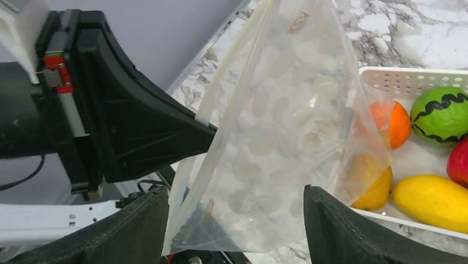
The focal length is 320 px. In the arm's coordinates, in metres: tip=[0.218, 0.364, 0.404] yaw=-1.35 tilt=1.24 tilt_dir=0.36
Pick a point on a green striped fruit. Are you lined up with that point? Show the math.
Green striped fruit: pixel (444, 113)
Going straight down, the gripper lands at: (346, 244)
Gap right in the image ~ 0.150 m
Gap up in the image ~ 0.149 m
Image right, in the arm's axes = (cos(yaw), sin(yaw)) = (cos(-1.35), sin(-1.35)) = (0.219, -0.976)
Image up, in the arm's axes = (-sin(yaw), cos(yaw)) = (0.976, 0.219)
Move = gap right * image right + gap up * image up = 0.150 * (0.219, -0.976) + 0.149 * (0.976, 0.219) = (0.178, -0.114) m
Target = tip + move = (0.218, 0.364) + (0.178, -0.114) = (0.396, 0.250) m
Distance to move = sqrt(0.178**2 + (-0.114)**2) = 0.211 m
Lined up (within 0.02 m)? 0.211 >= 0.02, so no
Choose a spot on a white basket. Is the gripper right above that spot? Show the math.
White basket: pixel (416, 157)
Going straight down, the gripper lands at: (346, 244)
Gap right in the image ~ 0.117 m
Gap up in the image ~ 0.119 m
Image right, in the arm's axes = (cos(yaw), sin(yaw)) = (cos(-1.35), sin(-1.35)) = (0.219, -0.976)
Image up, in the arm's axes = (-sin(yaw), cos(yaw)) = (0.976, 0.219)
Move = gap right * image right + gap up * image up = 0.117 * (0.219, -0.976) + 0.119 * (0.976, 0.219) = (0.142, -0.088) m
Target = tip + move = (0.218, 0.364) + (0.142, -0.088) = (0.360, 0.276) m
Distance to move = sqrt(0.142**2 + (-0.088)**2) = 0.167 m
Lined up (within 0.02 m)? 0.167 >= 0.02, so no
